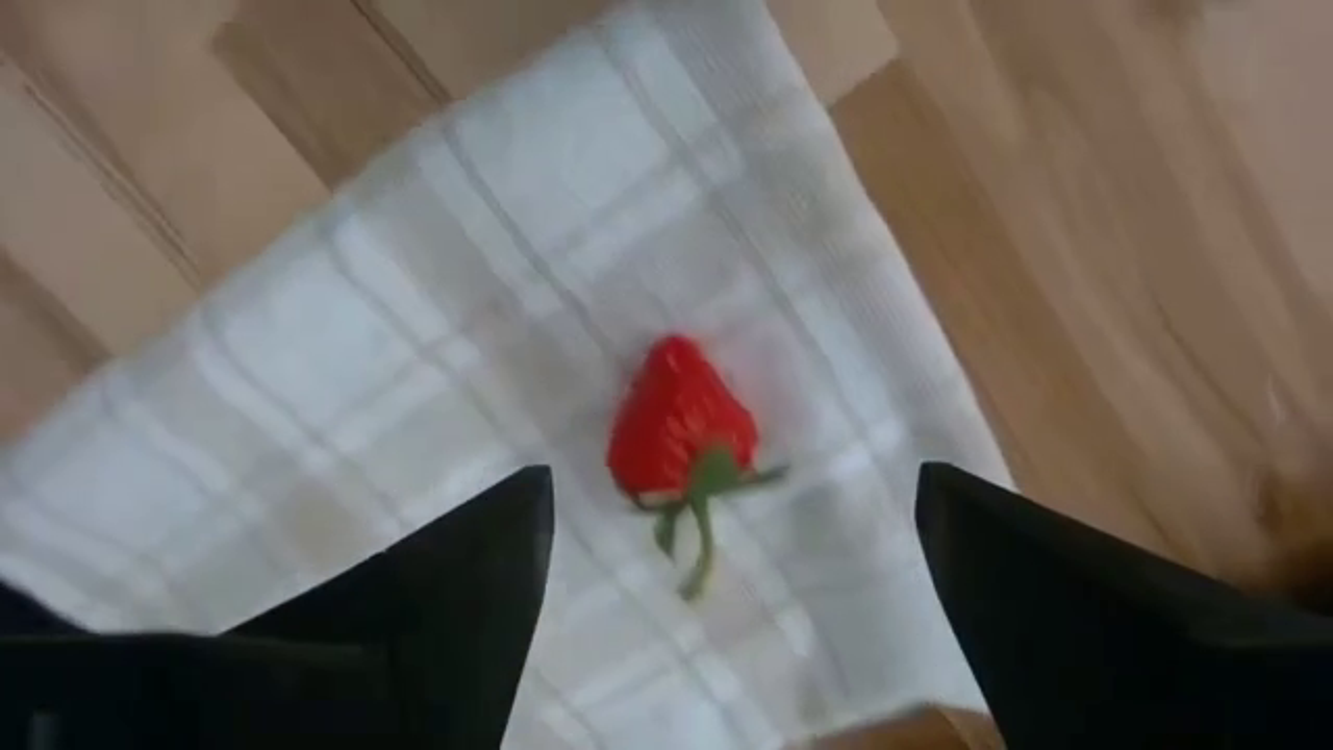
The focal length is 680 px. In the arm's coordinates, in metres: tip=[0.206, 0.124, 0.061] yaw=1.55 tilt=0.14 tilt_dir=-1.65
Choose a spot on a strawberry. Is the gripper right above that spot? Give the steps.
Strawberry: pixel (675, 434)
Spot straight below the gripper: (753, 403)
Error right in the image ≈ -0.015 m
Error up in the image ≈ -0.002 m
Image right, in the arm's axes = (cos(yaw), sin(yaw)) = (cos(1.55), sin(1.55)) = (0.021, 1.000)
Image up, in the arm's axes = (-sin(yaw), cos(yaw)) = (-1.000, 0.021)
Move = error right * image right + error up * image up = -0.015 * (0.021, 1.000) + (-0.002) * (-1.000, 0.021) = (0.002, -0.015) m
New position = tip + move = (0.206, 0.124) + (0.002, -0.015) = (0.208, 0.109) m
Length of the move = sqrt(0.002^2 + (-0.015)^2) = 0.015 m
Lined up (within 0.02 m)? 0.015 < 0.02, so yes
